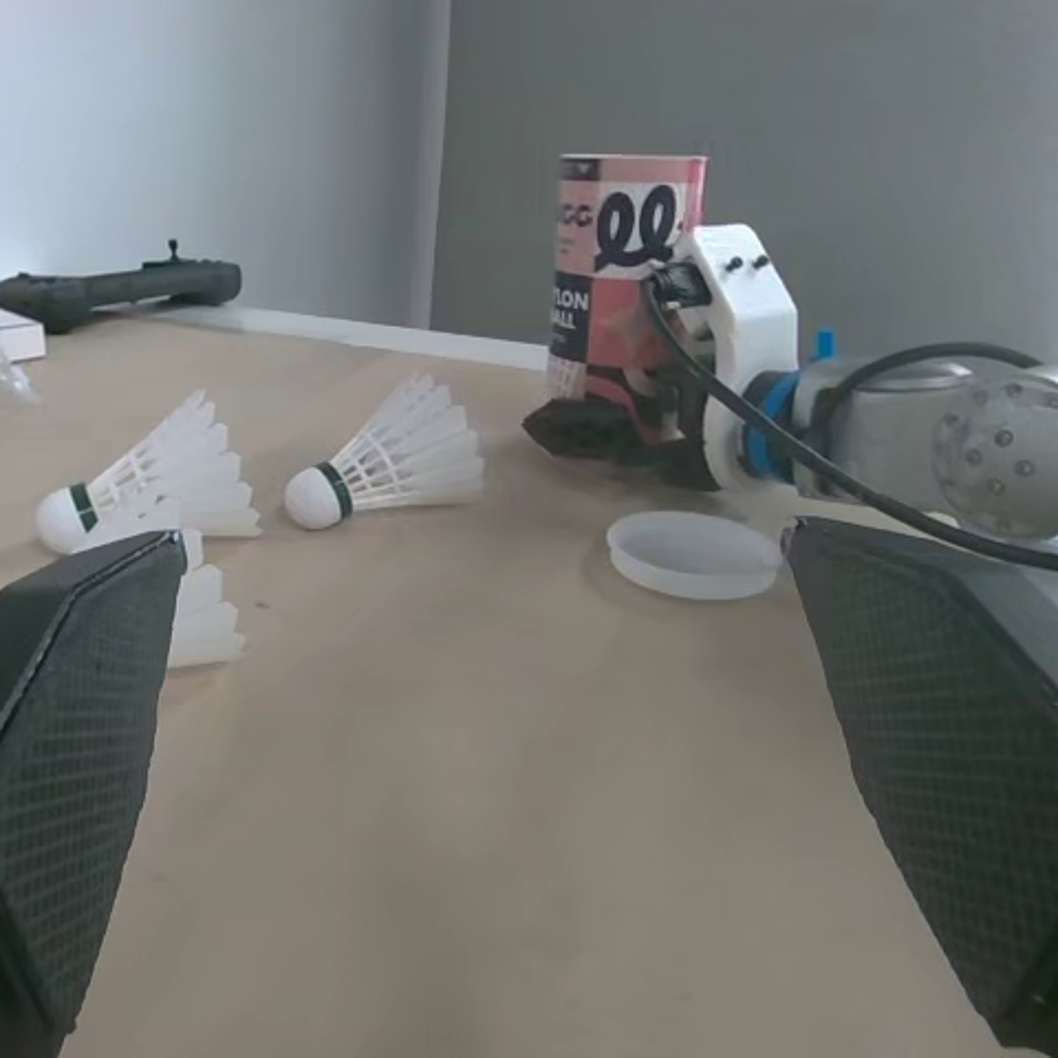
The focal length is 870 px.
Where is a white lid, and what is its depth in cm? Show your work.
Position in the image: (677, 552)
Edges: (609, 543), (777, 569)
Size in pixels = √((777 - 609)² + (569 - 543)²) = 170 px
Actual size ≈ 6.7 cm
Distance = focal length × actual size / size in pixels = 870 × 6.7 / 170 = 34.3 cm
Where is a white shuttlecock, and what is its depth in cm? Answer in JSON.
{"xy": [413, 457], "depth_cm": 37.6}
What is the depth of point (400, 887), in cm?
18.7
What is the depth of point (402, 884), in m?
0.19
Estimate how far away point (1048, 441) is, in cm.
27.8
